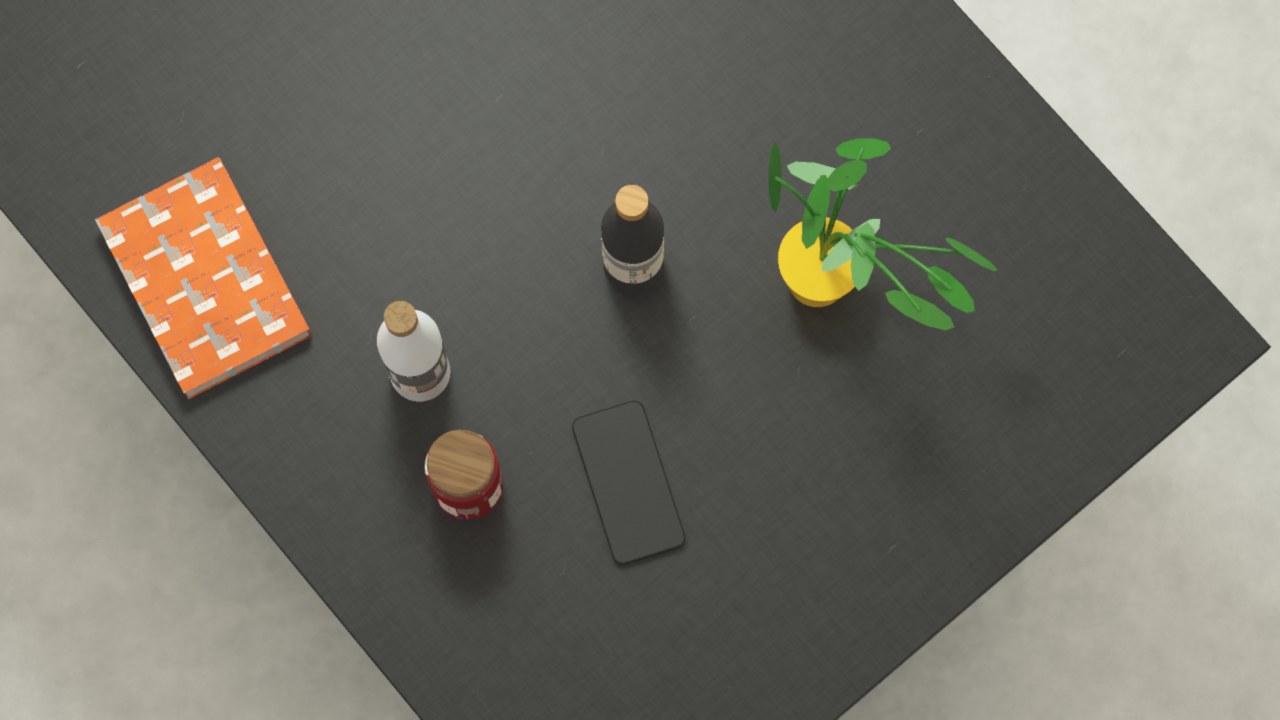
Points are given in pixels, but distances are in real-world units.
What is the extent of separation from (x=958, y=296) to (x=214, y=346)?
2.488ft

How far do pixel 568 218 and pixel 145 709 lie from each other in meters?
1.026

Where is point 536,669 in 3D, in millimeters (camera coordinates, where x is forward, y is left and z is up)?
(2760, 100, -300)

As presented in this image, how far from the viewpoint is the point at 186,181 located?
2.841 m

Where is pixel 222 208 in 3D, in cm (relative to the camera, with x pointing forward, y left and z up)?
(283.5, 41.5, 15.1)

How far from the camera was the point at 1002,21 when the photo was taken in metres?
3.714

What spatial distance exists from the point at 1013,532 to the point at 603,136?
0.571 meters

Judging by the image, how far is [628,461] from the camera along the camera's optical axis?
279.7cm

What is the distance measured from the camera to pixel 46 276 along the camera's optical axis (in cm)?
364.2

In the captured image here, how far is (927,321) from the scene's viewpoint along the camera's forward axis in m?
2.542

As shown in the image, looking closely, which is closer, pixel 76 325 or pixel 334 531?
pixel 334 531

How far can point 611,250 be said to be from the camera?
271.2 centimetres

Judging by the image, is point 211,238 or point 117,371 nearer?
point 211,238

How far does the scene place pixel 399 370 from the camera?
268.8 cm

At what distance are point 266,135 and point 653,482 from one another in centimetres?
53.0

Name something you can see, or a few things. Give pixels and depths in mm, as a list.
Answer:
- phone [628, 482]: 2792 mm
- jar [464, 474]: 2676 mm

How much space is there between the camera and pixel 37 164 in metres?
2.875

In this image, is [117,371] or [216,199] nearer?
[216,199]
